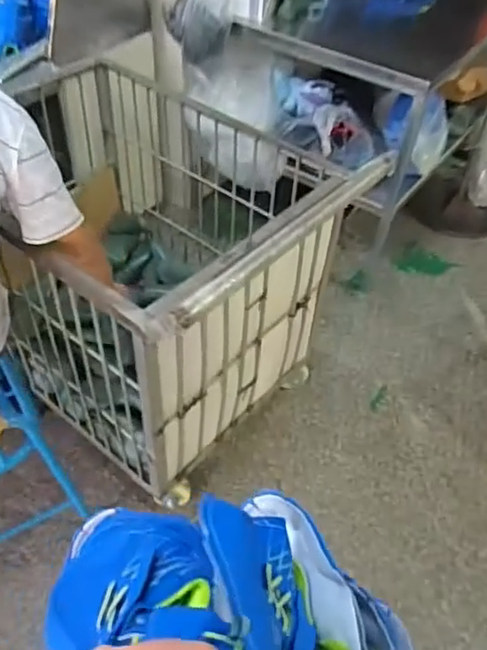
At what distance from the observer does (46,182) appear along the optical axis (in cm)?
95.7

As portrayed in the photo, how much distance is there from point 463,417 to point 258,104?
118.8cm

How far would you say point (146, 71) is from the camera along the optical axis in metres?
1.931

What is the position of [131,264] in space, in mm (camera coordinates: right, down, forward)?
(-350, -189, 1812)

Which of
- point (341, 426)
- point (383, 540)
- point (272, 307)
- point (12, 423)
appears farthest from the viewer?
point (341, 426)

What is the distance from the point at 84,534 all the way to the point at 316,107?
151.5 cm

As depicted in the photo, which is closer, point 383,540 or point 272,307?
point 272,307

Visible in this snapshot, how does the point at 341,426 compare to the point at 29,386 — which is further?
the point at 341,426

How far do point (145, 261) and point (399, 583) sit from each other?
1148 millimetres

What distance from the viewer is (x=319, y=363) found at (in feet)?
6.168

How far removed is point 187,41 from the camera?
1.826 metres

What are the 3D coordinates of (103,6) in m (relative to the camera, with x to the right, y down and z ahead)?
(-0.494, -1.119, 2.058)

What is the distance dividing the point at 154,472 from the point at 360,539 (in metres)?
0.563

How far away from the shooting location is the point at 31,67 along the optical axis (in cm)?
154.5

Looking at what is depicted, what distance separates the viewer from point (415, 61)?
2.258m

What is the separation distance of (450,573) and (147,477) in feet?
2.560

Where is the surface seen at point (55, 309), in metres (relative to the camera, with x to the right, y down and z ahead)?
(-0.357, -0.028, 1.100)

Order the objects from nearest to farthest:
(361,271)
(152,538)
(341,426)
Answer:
1. (152,538)
2. (341,426)
3. (361,271)

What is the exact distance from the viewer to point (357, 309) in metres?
2.072

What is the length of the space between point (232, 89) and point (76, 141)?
0.561 m

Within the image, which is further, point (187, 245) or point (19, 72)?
point (187, 245)

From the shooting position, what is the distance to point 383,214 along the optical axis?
182.4 cm

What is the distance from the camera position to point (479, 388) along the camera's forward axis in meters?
1.822
